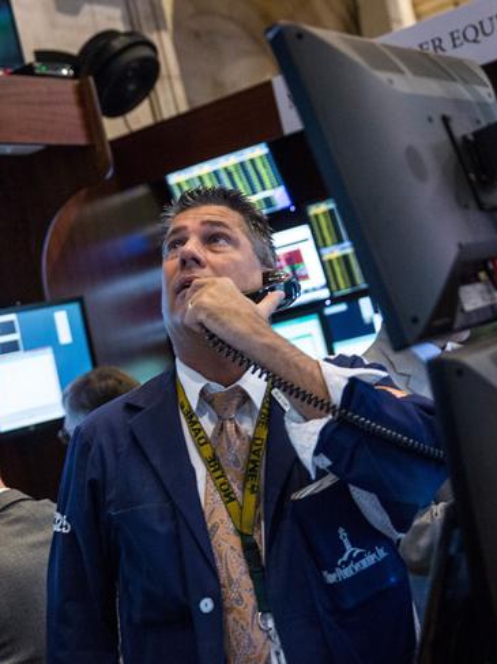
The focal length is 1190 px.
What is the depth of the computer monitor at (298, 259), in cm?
550.8
